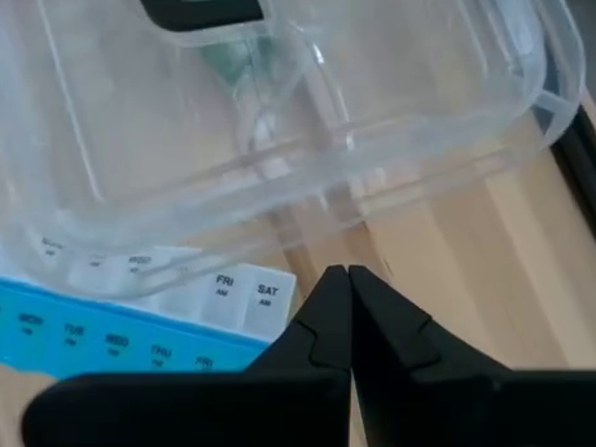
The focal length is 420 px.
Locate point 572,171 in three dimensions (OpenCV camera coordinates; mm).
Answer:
(194, -37, 292)

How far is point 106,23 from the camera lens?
0.313 meters

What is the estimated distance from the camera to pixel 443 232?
288mm

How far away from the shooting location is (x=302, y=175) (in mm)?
295

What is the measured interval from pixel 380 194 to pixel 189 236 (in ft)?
0.441

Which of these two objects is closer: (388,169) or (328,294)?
(328,294)

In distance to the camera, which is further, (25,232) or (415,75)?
(415,75)

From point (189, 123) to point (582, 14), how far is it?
1.363m

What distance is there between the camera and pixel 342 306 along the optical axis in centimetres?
8.1

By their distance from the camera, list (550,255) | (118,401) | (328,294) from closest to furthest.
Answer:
(118,401) < (328,294) < (550,255)

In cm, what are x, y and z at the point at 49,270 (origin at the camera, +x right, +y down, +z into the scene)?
(-14.9, 2.8, 25.4)

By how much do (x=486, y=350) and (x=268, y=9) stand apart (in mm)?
286

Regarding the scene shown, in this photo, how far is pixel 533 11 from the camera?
1.010 feet

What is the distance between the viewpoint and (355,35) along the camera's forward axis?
0.309m

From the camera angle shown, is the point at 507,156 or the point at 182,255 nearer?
the point at 182,255

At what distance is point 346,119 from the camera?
0.300 metres

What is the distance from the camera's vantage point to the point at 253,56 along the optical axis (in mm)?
307

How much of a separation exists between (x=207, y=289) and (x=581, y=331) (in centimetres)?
24.7

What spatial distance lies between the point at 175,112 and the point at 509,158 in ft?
0.791

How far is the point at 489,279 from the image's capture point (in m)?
0.283

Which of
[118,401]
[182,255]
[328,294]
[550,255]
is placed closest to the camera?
[118,401]

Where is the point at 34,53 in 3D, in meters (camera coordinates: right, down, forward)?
(-0.195, -0.126, 0.311)

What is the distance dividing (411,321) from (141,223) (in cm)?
25.1
